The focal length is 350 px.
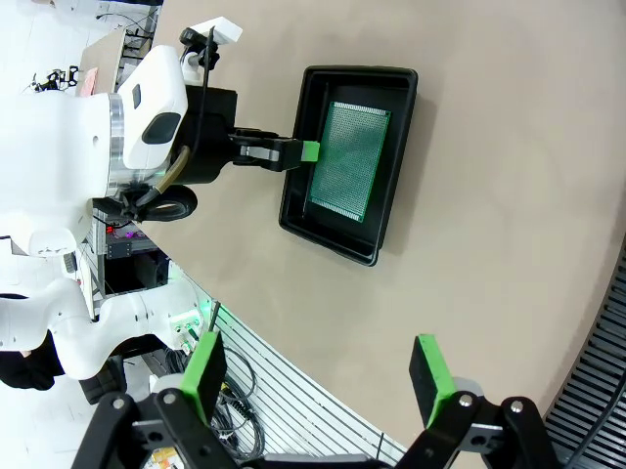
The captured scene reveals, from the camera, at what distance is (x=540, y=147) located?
0.802 ft

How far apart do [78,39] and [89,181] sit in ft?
10.931

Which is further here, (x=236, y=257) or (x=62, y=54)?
(x=62, y=54)

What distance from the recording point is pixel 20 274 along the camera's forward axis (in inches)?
88.54

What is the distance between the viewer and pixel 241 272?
0.523 meters

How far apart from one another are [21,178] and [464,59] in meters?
0.381

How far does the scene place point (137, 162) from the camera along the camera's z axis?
0.763 feet

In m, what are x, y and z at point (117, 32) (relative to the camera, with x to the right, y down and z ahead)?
(-0.984, -1.058, 1.337)

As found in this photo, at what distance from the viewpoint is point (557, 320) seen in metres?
0.247

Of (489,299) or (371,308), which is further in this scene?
(371,308)

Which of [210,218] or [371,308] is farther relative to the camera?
[210,218]

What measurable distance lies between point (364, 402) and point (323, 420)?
11.57 inches

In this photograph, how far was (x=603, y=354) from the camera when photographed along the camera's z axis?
0.202 meters

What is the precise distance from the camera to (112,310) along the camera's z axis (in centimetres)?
72.9

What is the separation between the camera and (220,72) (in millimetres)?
516

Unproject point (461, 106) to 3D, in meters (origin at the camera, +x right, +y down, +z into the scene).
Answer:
(0.136, -0.126, 0.286)

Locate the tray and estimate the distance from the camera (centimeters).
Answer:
(362, 74), 31.8 centimeters

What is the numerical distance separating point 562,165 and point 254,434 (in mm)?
865
